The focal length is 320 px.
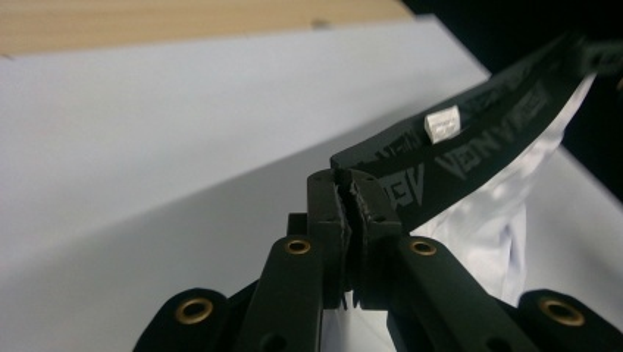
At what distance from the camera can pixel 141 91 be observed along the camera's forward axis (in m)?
0.26

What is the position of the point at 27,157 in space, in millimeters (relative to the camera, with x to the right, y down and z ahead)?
(-182, -11, 203)

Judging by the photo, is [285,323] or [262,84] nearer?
[285,323]

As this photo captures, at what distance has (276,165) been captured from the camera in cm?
27.8

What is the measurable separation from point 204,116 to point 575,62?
304 millimetres

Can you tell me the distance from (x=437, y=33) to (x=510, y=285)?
44.8 cm

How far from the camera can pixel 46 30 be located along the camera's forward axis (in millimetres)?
280

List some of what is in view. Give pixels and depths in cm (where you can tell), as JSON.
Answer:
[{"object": "band", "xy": [472, 147]}, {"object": "small white label", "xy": [443, 123], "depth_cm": 21.3}]

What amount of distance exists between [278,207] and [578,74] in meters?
0.26

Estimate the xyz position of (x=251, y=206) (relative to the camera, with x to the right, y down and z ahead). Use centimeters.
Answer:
(-4.5, 2.4, 24.7)

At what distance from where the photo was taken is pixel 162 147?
24.5 cm

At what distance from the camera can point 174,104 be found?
0.27 metres

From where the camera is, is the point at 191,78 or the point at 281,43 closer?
the point at 191,78

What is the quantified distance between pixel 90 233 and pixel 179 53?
187 millimetres

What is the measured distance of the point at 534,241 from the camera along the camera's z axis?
0.36 meters

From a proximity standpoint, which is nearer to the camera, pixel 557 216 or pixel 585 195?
pixel 557 216

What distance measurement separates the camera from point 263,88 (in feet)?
1.06

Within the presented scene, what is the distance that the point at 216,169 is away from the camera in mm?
252
